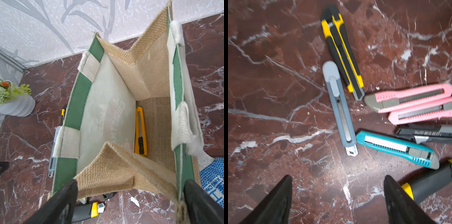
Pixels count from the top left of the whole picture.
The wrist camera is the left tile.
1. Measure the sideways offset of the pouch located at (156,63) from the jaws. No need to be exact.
right by 2in
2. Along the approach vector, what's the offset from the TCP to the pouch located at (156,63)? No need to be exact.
8in
